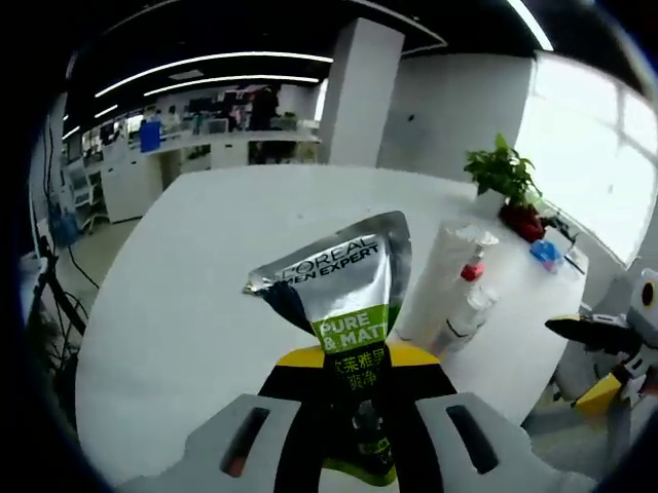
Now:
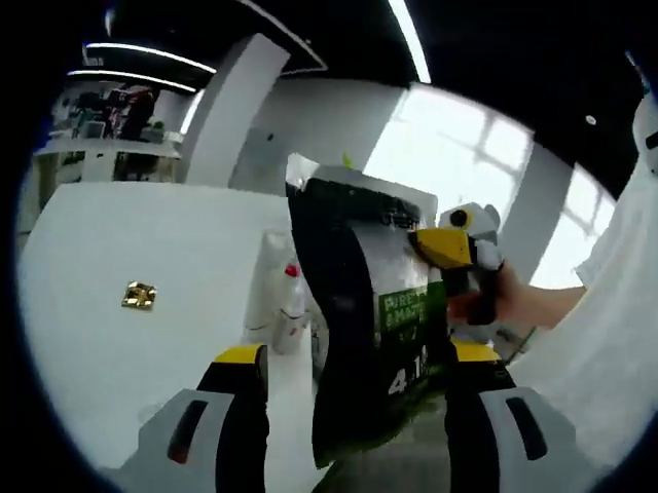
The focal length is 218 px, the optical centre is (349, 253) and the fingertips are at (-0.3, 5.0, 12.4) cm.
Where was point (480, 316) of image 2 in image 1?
out of view
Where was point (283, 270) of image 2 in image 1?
[459, 273]
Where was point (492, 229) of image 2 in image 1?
out of view
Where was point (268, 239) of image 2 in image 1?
[448, 234]
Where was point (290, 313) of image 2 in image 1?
[458, 329]
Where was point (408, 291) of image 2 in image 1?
out of view
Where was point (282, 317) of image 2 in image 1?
[446, 333]
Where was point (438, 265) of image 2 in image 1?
out of view
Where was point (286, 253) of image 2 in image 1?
[467, 250]
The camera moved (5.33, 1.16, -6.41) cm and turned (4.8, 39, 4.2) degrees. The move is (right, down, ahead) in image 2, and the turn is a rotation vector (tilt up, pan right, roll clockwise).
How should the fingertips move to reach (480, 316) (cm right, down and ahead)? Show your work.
In image 1: out of view, so can't triangulate
Depth by eye ≈ 20.2 cm
Right of the camera ≈ 14.4 cm
Down from the camera ≈ 7.0 cm
From the fingertips = (right, down, depth) - fingertips = (14.4, 7.0, 20.2) - (-0.3, 5.0, 12.4) = (14.7, 2.0, 7.8) cm
Between the fingers? no
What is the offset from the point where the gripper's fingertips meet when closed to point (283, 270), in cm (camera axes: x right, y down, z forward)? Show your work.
In image 1: (459, 273)
Lens distortion: too large to triangulate
Depth by eye ≈ 28.1 cm
Right of the camera ≈ -8.9 cm
Down from the camera ≈ 2.3 cm
From the fingertips = (right, down, depth) - fingertips = (-8.9, 2.3, 28.1) - (-0.3, 5.0, 12.4) = (-8.6, -2.7, 15.7) cm
Between the fingers? no
